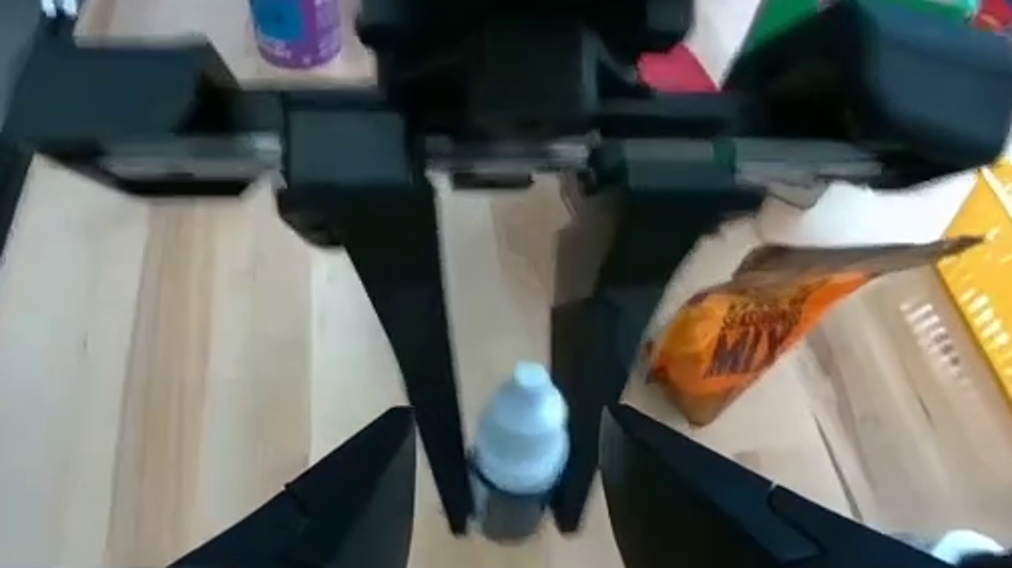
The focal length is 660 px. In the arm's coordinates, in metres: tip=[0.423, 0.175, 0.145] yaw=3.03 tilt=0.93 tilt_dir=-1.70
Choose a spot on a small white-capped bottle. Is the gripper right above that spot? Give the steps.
Small white-capped bottle: at (519, 444)
Going straight down, the gripper lands at: (516, 466)
Error right in the image ≈ 0.001 m
Error up in the image ≈ 0.003 m
Image right, in the arm's axes = (cos(yaw), sin(yaw)) = (cos(3.03), sin(3.03)) = (-0.994, 0.111)
Image up, in the arm's axes = (-sin(yaw), cos(yaw)) = (-0.111, -0.994)
Move = error right × image right + error up × image up = 0.001 × (-0.994, 0.111) + 0.003 × (-0.111, -0.994) = (-0.001, -0.003) m
New position = tip + move = (0.423, 0.175) + (-0.001, -0.003) = (0.422, 0.172) m
Length of the move = √((-0.001)² + (-0.003)²) = 0.003 m
Lined up (within 0.02 m)? 0.003 < 0.02, so yes
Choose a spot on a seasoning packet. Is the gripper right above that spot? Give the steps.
Seasoning packet: at (747, 316)
Going straight down, the gripper lands at: (516, 466)
Error right in the image ≈ 0.096 m
Error up in the image ≈ 0.089 m
Image right, in the arm's axes = (cos(yaw), sin(yaw)) = (cos(3.03), sin(3.03)) = (-0.994, 0.111)
Image up, in the arm's axes = (-sin(yaw), cos(yaw)) = (-0.111, -0.994)
Move = error right × image right + error up × image up = 0.096 × (-0.994, 0.111) + 0.089 × (-0.111, -0.994) = (-0.105, -0.078) m
New position = tip + move = (0.423, 0.175) + (-0.105, -0.078) = (0.318, 0.097) m
Length of the move = √((-0.105)² + (-0.078)²) = 0.131 m
Lined up (within 0.02 m)? 0.131 ≥ 0.02, so no
